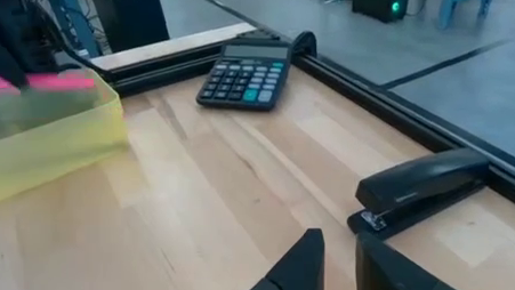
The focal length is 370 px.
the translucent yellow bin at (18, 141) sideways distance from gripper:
left by 310 mm
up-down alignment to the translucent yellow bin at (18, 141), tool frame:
down by 30 mm
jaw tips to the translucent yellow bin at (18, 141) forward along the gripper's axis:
280 mm
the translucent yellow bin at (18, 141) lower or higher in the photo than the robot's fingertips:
higher
